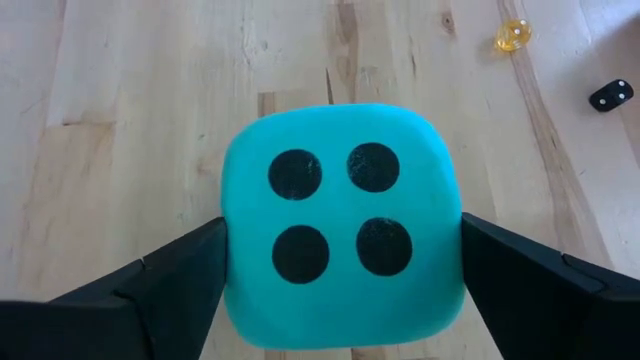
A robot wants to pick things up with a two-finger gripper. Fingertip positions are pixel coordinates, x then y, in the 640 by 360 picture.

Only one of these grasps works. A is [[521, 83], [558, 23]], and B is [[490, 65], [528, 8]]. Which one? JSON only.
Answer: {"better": "B", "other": "misses"}

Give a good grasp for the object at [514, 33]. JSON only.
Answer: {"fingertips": [[466, 45], [556, 30]]}

